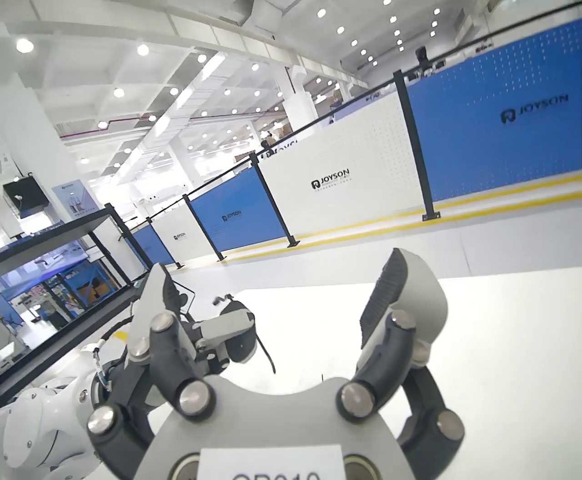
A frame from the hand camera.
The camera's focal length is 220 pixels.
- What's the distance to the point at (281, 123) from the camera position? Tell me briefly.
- Along the camera's viewing axis, the point at (281, 123) is 613.0 cm out.
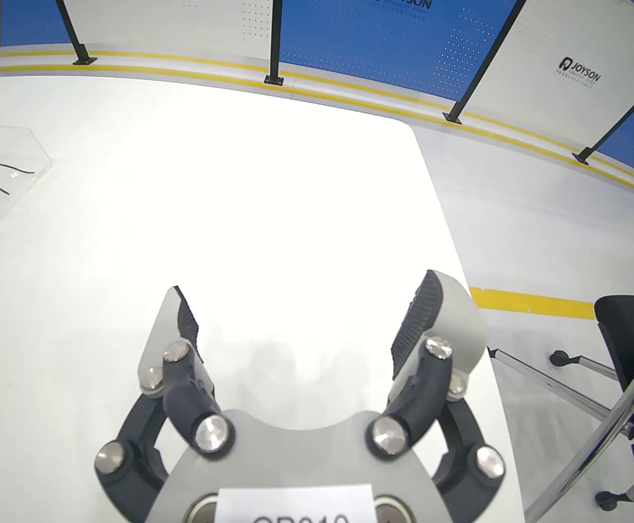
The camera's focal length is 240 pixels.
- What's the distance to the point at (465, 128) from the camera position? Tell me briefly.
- Along the camera's viewing axis, the point at (465, 128) is 196.1 cm out.
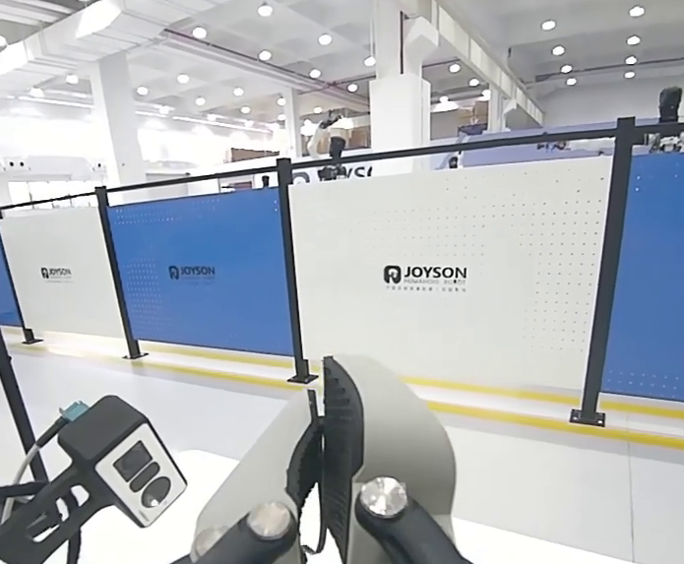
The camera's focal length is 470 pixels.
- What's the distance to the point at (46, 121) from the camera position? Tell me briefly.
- Along the camera's viewing axis, the point at (46, 121) is 506.6 cm out.
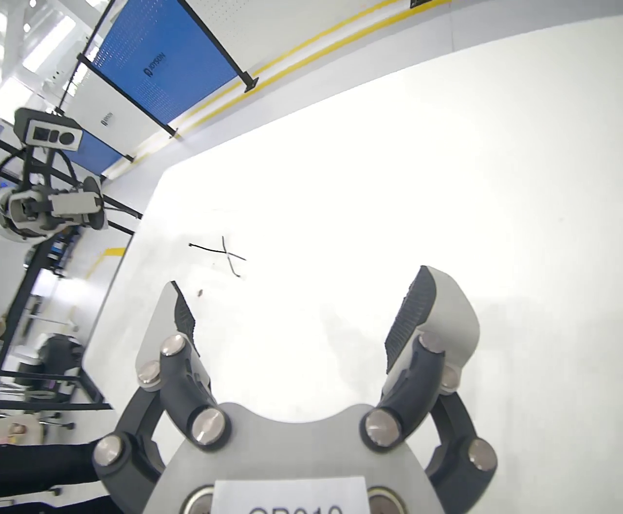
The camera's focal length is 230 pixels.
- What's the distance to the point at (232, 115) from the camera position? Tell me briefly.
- Along the camera's viewing axis, the point at (232, 115) is 194.1 cm out.
